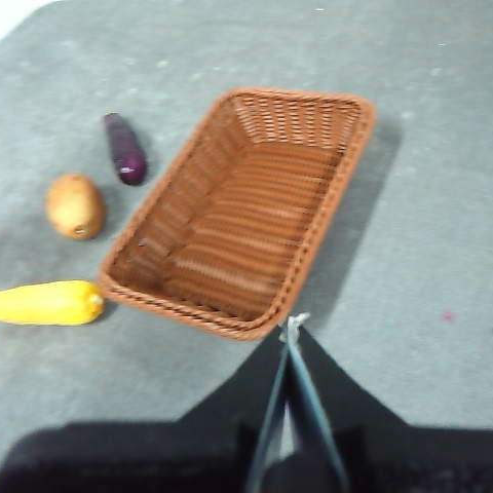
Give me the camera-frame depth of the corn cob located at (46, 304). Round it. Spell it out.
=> Seventeen inches
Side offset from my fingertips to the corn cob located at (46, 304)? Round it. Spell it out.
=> Left nine inches
